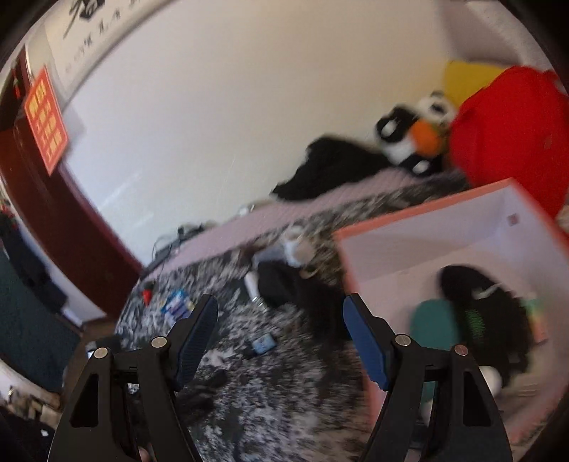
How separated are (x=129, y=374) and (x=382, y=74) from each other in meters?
0.845

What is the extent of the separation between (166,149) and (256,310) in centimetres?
63.8

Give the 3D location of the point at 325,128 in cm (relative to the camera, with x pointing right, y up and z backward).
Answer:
(14.8, 37.0, -64.5)

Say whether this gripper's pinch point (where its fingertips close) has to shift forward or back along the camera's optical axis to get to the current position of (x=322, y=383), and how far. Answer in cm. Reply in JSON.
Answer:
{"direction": "forward", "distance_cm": 13.4}

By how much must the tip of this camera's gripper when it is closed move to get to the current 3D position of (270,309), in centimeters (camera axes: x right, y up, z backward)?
(-1.9, -9.4, -27.6)

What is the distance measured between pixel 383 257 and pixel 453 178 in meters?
0.398

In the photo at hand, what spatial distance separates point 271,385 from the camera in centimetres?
28.8

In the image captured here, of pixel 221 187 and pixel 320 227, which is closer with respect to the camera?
pixel 320 227

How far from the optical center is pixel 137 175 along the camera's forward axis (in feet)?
2.344

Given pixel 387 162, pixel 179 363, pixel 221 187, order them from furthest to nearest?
pixel 221 187, pixel 387 162, pixel 179 363

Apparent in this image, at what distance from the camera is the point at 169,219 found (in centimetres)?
84.6

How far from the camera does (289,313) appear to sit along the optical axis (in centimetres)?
38.2

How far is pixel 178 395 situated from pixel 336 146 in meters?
0.789

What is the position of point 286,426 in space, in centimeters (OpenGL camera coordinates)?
(0.9, -26.2, -22.7)

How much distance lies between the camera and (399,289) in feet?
1.032

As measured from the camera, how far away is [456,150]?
33.9 centimetres

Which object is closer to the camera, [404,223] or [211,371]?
[404,223]

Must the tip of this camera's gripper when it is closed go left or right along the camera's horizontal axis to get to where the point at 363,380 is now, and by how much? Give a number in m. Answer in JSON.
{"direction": "right", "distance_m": 0.114}

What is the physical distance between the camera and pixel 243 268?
1.732 feet

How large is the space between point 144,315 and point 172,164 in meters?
0.527

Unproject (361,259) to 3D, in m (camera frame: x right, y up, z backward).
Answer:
(0.122, -0.028, -0.314)

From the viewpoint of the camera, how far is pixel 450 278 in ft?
0.871

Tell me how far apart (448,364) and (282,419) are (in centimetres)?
28.3

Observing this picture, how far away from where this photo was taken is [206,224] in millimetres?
868

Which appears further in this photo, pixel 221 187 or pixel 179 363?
pixel 221 187

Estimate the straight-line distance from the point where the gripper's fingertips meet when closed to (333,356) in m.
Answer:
0.225

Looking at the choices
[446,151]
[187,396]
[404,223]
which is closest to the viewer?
[404,223]
